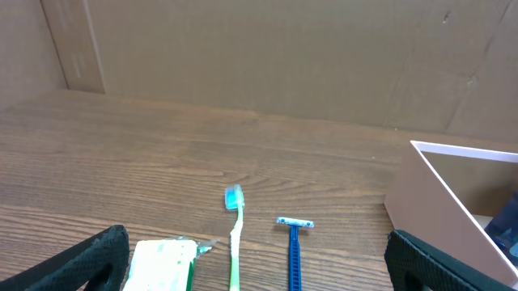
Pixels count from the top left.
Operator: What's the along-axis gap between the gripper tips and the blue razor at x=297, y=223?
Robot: 16.8 cm
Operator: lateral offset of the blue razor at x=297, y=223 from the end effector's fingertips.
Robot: 4.5 cm right
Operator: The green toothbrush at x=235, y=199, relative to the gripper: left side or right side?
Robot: left
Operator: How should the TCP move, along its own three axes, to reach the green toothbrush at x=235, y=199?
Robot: 3.1 cm left; 13.8 cm down; 20.4 cm forward
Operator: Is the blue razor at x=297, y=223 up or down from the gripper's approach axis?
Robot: down
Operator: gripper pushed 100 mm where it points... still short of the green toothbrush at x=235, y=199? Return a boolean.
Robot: true
